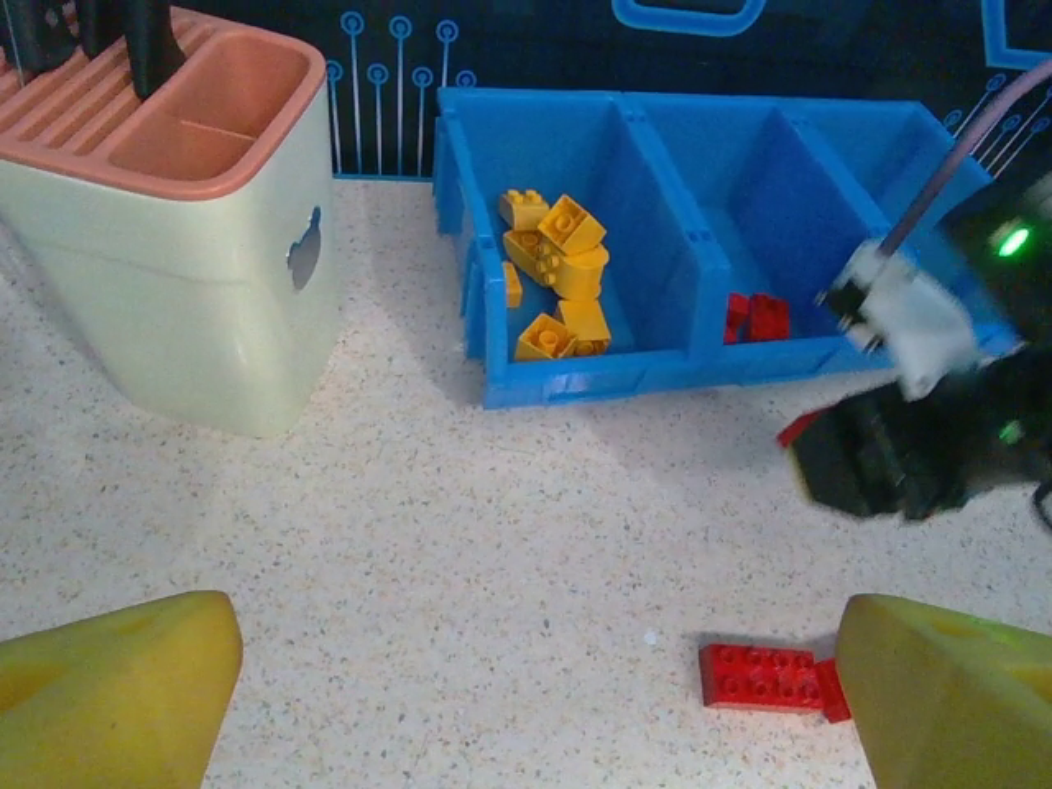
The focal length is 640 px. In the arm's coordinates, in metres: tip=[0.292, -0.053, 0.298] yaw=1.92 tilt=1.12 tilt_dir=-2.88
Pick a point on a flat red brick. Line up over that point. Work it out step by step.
Flat red brick: pixel (760, 676)
Where the gripper would land: below the picture
Gap right in the picture ~ 0.180 m
Gap up in the picture ~ 0.061 m
Picture right, in the arm's axes = (cos(yaw), sin(yaw)) = (cos(1.92), sin(1.92)) = (-0.342, 0.940)
Picture up, in the arm's axes = (-sin(yaw), cos(yaw)) = (-0.940, -0.342)
Move = gap right * picture right + gap up * picture up = 0.180 * (-0.342, 0.940) + 0.061 * (-0.940, -0.342) = (-0.119, 0.148) m
Target = tip + move = (0.292, -0.053) + (-0.119, 0.148) = (0.173, 0.095) m
Distance to move = sqrt((-0.119)**2 + 0.148**2) = 0.190 m
Lined up to begin with (within 0.02 m)? 0.190 >= 0.02, so no
